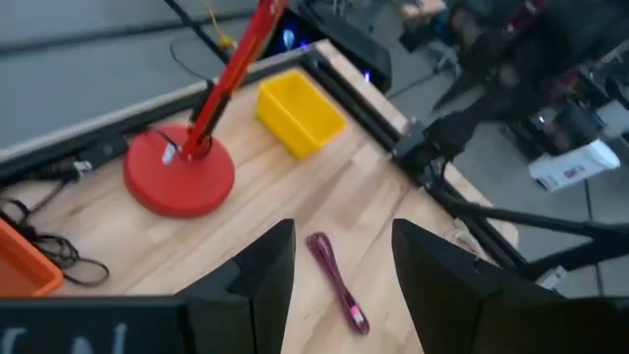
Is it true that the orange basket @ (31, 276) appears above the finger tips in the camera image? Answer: no
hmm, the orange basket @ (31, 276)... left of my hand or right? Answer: left
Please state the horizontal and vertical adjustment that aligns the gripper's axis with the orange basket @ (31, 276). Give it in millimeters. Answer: left by 288, down by 137
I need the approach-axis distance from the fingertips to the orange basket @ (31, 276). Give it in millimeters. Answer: 158
